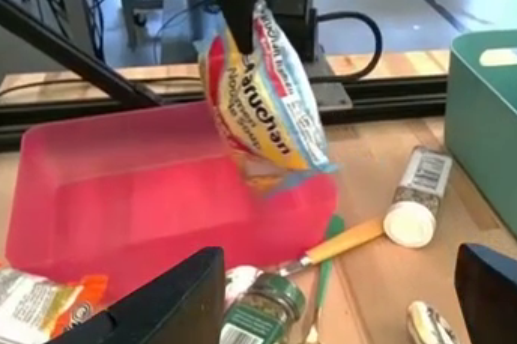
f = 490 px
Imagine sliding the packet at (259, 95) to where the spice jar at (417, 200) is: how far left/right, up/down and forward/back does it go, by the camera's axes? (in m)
right: 0.132 m, then down: 0.075 m, then forward: 0.105 m

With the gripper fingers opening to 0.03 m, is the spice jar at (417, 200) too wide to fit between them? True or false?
true

